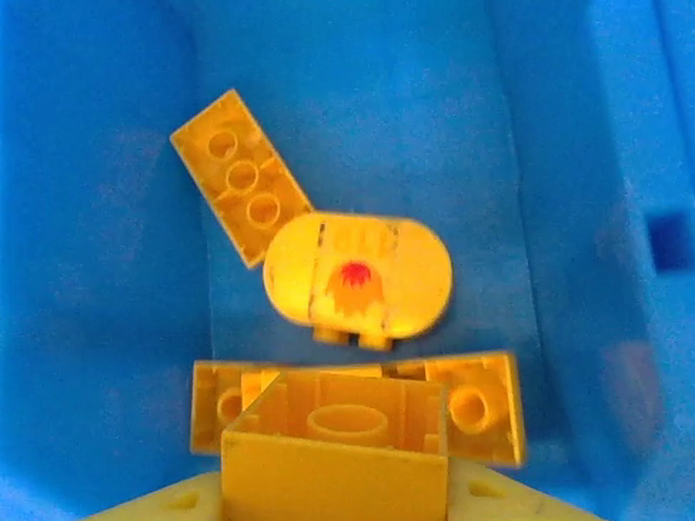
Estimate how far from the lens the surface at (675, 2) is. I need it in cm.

roughly 10.1 cm

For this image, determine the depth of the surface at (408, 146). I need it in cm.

roughly 22.2 cm

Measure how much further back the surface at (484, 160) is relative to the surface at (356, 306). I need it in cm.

roughly 3.4 cm

